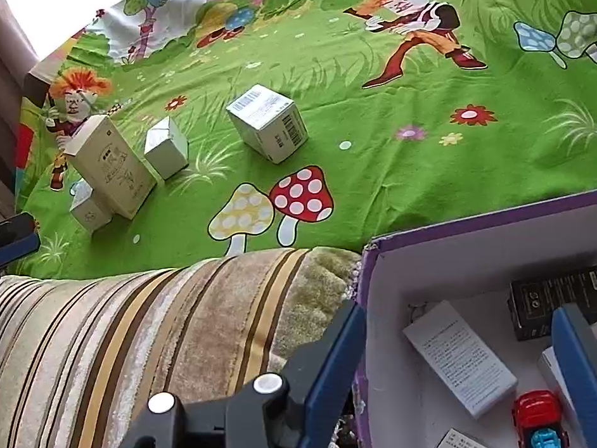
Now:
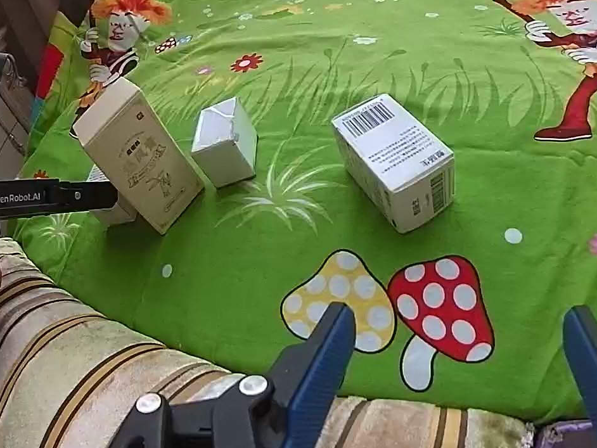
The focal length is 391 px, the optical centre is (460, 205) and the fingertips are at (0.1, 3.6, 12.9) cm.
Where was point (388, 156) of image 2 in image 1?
[257, 114]
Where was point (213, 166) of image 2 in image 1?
[160, 163]
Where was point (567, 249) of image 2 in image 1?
[381, 142]
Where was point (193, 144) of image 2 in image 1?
[145, 149]
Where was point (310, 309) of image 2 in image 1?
[225, 222]
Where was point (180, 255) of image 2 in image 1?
[144, 225]
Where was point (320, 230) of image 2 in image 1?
[229, 178]
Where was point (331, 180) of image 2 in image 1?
[234, 150]
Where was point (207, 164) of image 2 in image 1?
[156, 162]
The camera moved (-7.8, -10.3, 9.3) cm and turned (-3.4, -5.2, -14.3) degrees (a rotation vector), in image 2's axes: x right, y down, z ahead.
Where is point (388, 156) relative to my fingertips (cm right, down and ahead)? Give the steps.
Match in image 1: (257, 114)
Lens distortion: too large to triangulate
Depth ≈ 19.9 cm
Right of the camera = (x - centre x) · depth / focal length = (388 - 460) · 19.9 / 391 = -3.7 cm
Down from the camera = (y - centre y) · depth / focal length = (156 - 205) · 19.9 / 391 = -2.5 cm
Offset = (right, down, depth) - fingertips = (-3.7, -2.5, 19.9) - (0.1, 3.6, 12.9) = (-3.8, -6.1, 7.0) cm
Between the fingers? no
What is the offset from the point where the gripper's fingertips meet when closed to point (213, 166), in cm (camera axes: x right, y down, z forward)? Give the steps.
Match in image 1: (160, 163)
Lens distortion: too large to triangulate
Depth ≈ 22.4 cm
Right of the camera ≈ -16.6 cm
Down from the camera ≈ -2.6 cm
Offset = (right, down, depth) - fingertips = (-16.6, -2.6, 22.4) - (0.1, 3.6, 12.9) = (-16.7, -6.2, 9.5) cm
Between the fingers? no
